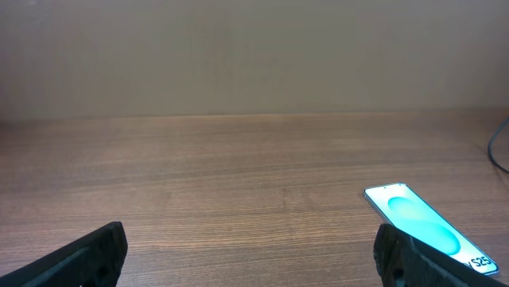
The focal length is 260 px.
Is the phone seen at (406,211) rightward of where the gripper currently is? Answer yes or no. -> yes
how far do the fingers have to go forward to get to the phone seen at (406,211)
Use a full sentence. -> The fingertips would draw even with the phone seen at (406,211) after a forward move of 19.0 cm.
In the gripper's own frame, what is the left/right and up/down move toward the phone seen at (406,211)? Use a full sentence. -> To line the gripper up with the phone seen at (406,211) in its own frame, it should move 19.6 cm right and 15.2 cm down.
